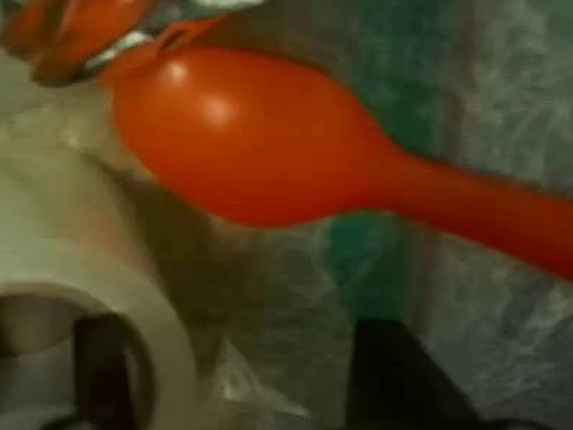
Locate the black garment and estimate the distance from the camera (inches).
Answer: There isn't a black garment in this view.
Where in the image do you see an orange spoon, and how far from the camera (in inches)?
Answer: [265, 135], 8.0 inches
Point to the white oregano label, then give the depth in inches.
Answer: I don't see a white oregano label.
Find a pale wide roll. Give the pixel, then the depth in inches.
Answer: [7, 223], 6.6 inches
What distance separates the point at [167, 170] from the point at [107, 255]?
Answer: That's roughly 1.6 inches.
